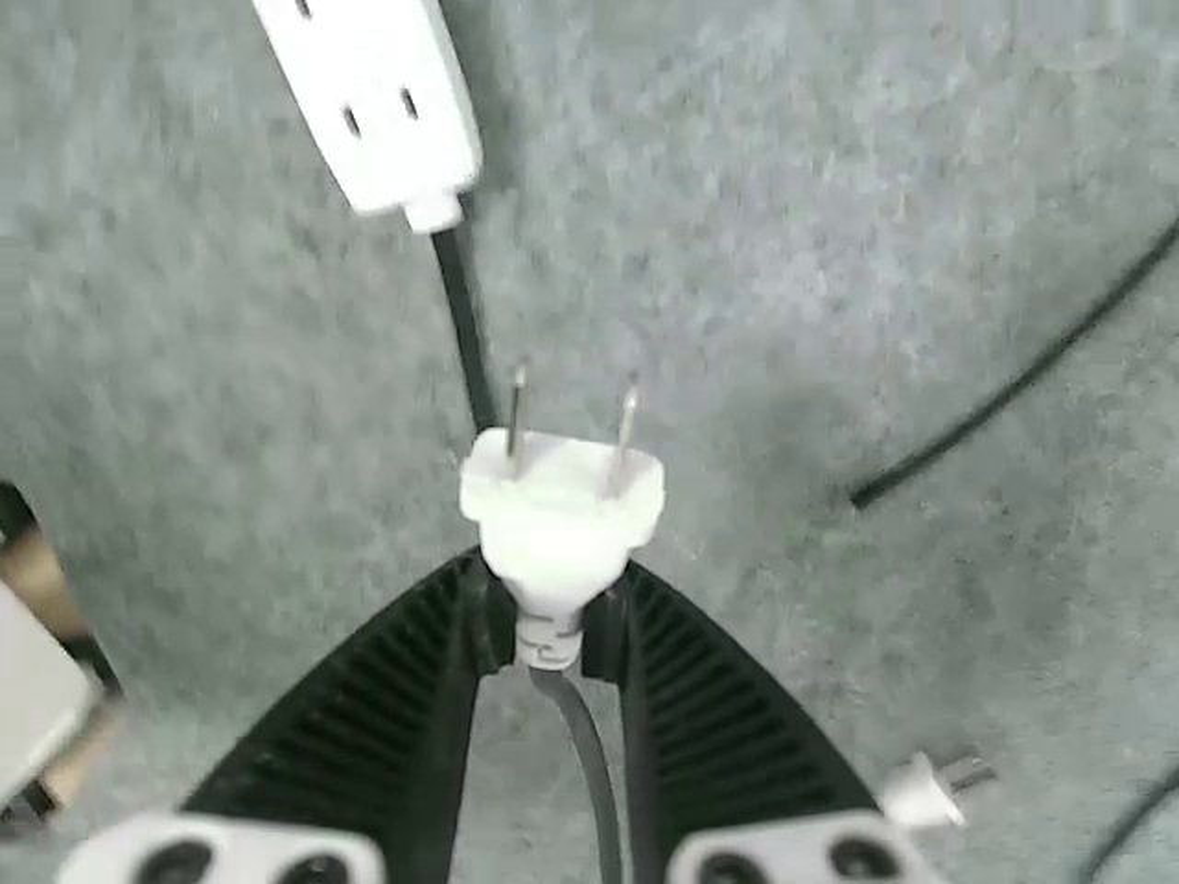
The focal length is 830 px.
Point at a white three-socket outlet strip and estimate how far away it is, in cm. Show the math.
Location: (369, 93)
Edges: (310, 132), (459, 67)
Size in pixels = √((459 - 310)² + (132 - 67)²) = 163 px
True size ≈ 3.2 cm
Distance from the camera = focal length × true size / size in pixels = 830 × 3.2 / 163 = 16.3 cm
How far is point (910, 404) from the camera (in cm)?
20.9
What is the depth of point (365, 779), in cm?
8.5
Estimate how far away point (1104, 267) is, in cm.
19.4
